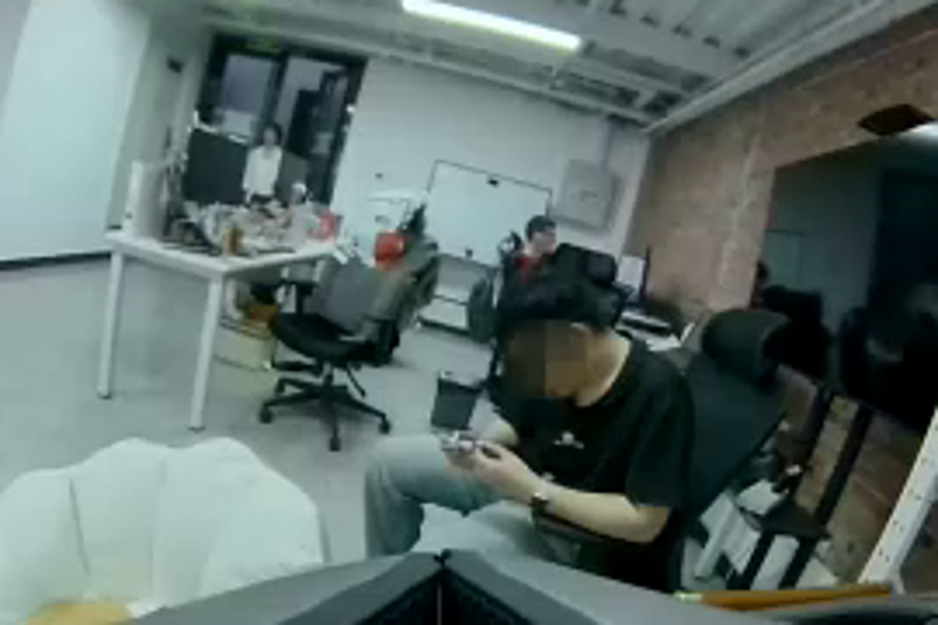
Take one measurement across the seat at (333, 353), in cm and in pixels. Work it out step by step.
Actual span ~ 46.8 cm
Edges: (278, 343), (377, 362)
Span in the image = sqrt((377 - 278)**2 + (362 - 343)**2) = 101 px
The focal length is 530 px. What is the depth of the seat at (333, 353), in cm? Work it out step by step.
Distance from the camera = focal length * actual span / span in the image = 530 * 46.8 / 101 = 245.6 cm
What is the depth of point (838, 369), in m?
1.254
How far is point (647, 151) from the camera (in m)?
4.520
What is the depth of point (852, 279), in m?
1.273
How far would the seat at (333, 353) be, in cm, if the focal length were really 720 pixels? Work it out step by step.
Distance from the camera = focal length * actual span / span in the image = 720 * 46.8 / 101 = 333.6 cm
